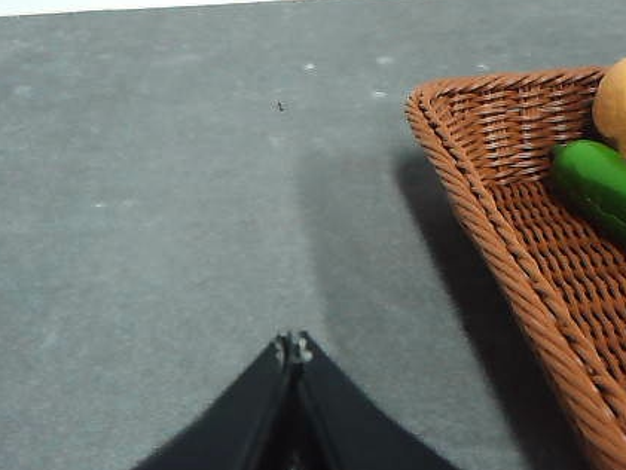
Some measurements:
z offset the spot at column 72, row 204 from the spot at column 536, row 415 = 133 millimeters
farther from camera (the spot at column 614, row 415 vs the spot at column 238, row 183) = The spot at column 238, row 183
farther-by the spot at column 558, row 269 vs the spot at column 434, row 435 = 61 millimeters
the spot at column 72, row 204–the spot at column 434, row 435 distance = 253 millimeters
the spot at column 362, row 70 depth (from camera) = 564 millimeters
